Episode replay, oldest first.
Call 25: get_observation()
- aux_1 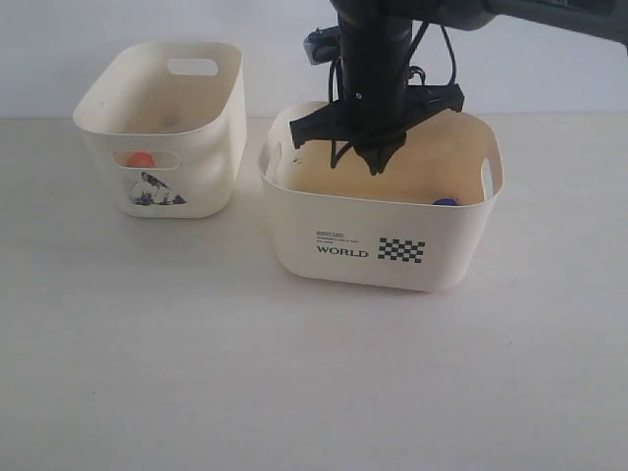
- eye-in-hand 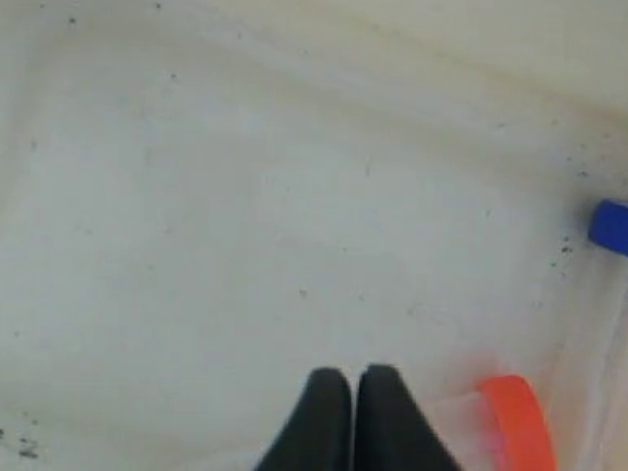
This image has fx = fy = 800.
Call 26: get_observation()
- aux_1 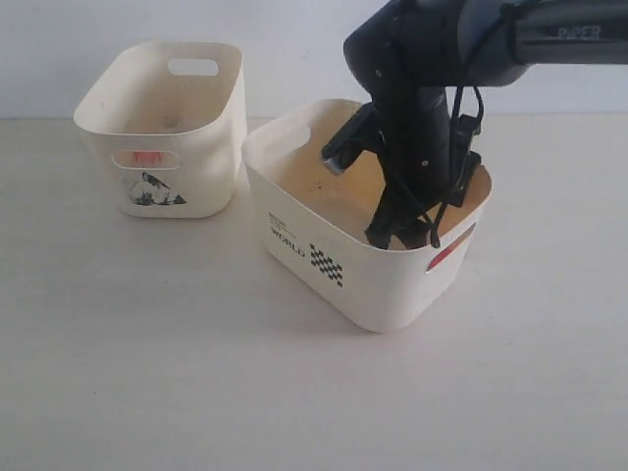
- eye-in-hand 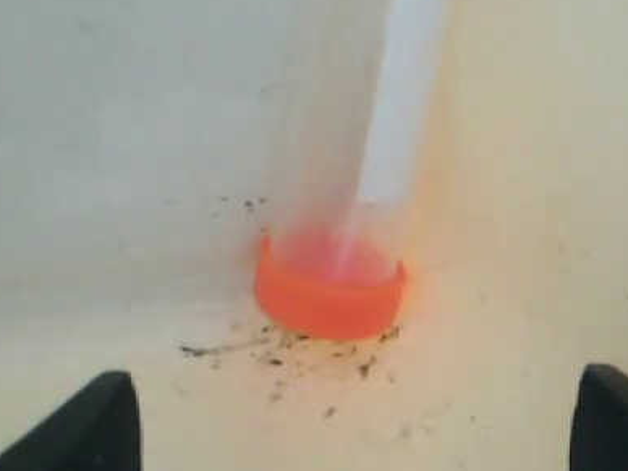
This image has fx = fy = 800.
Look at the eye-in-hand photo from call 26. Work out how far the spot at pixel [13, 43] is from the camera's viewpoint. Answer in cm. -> Measured from the camera, the spot at pixel [13, 43] is 15.5 centimetres away.
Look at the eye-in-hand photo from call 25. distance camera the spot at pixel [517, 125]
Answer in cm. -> From the lens, the spot at pixel [517, 125] is about 23.8 centimetres away.
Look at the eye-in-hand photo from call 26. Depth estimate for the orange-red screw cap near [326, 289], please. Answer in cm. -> The distance from the camera to the orange-red screw cap near [326, 289] is 19.7 centimetres.
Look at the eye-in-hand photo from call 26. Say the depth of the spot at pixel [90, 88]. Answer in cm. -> The spot at pixel [90, 88] sits 16.2 centimetres from the camera.
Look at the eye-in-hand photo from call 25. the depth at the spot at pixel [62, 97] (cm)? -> Seen from the camera, the spot at pixel [62, 97] lies at a depth of 22.8 centimetres.
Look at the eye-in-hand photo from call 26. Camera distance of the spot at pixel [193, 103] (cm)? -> Measured from the camera, the spot at pixel [193, 103] is 16.9 centimetres away.
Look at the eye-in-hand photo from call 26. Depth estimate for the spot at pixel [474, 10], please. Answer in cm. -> The spot at pixel [474, 10] appears at a camera distance of 17.7 centimetres.
